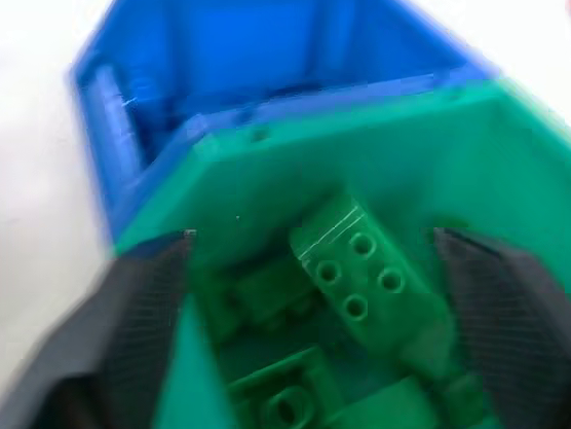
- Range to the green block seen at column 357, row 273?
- approximately 0.151 metres
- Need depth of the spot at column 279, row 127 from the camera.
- approximately 0.132 metres
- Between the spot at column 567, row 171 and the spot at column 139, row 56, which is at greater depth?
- the spot at column 139, row 56
